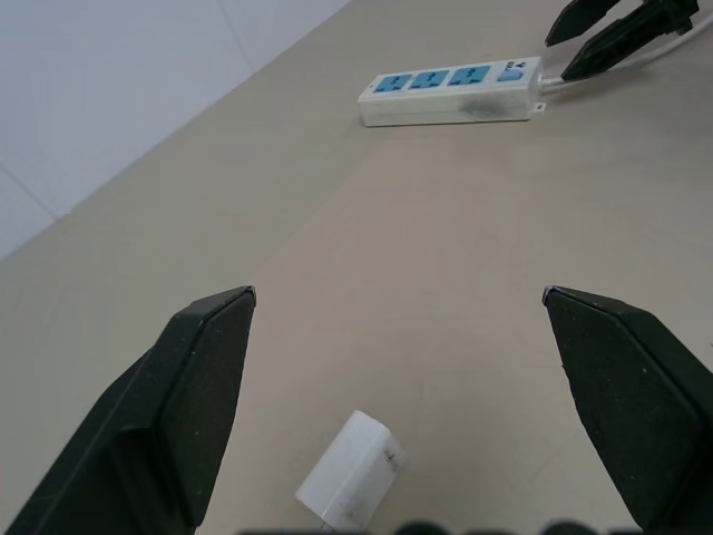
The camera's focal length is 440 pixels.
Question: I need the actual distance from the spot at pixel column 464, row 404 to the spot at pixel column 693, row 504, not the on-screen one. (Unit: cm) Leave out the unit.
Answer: 15.9

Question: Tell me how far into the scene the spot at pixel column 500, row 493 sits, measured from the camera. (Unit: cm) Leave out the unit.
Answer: 18.6

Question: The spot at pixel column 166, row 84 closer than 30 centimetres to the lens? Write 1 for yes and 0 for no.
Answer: 0

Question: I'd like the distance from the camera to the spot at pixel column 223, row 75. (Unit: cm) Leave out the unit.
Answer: 64.6

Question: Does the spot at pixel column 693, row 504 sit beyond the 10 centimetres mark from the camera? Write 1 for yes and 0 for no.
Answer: 0

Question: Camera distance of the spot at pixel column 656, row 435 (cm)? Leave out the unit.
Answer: 6.6

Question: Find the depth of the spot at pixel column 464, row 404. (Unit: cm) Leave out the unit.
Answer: 21.8

